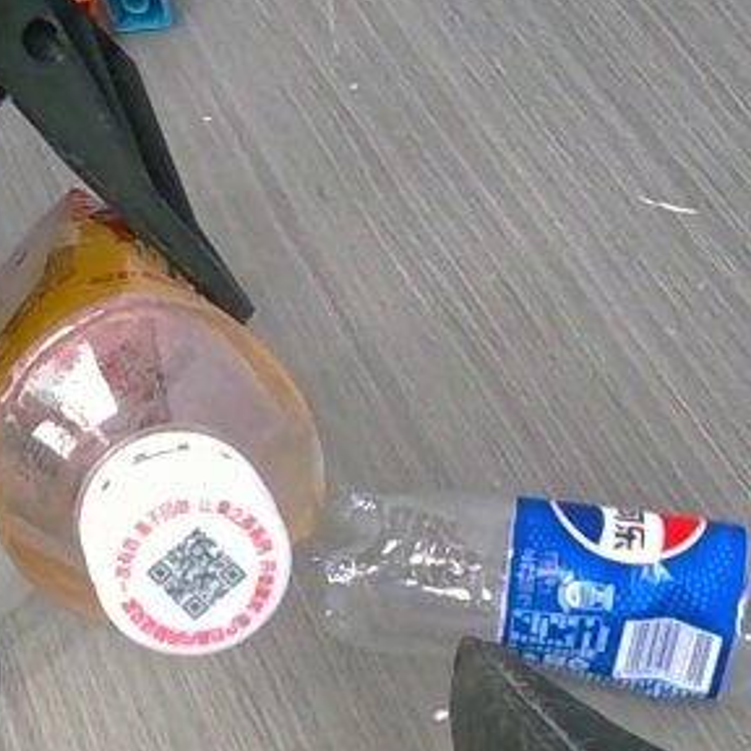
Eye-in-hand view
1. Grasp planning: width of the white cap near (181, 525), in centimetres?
2.9 cm.
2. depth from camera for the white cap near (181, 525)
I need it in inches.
6.4 in.
